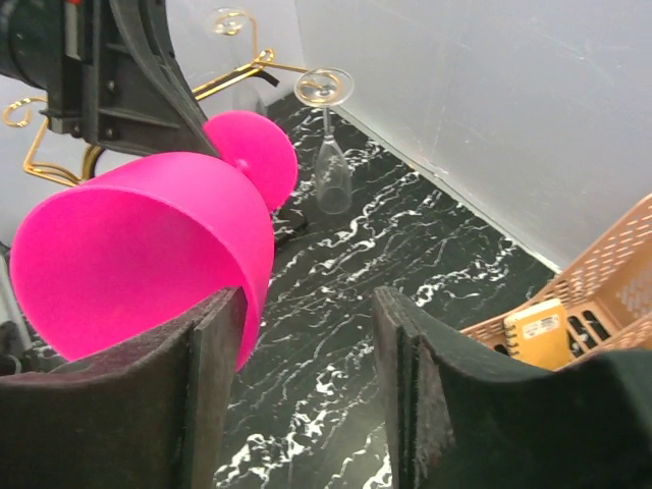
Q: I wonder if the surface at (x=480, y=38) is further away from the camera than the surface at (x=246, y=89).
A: no
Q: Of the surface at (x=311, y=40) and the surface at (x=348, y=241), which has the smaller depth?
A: surface at (x=348, y=241)
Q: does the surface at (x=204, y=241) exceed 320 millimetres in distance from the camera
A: no
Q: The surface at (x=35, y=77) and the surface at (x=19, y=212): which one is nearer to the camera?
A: surface at (x=35, y=77)
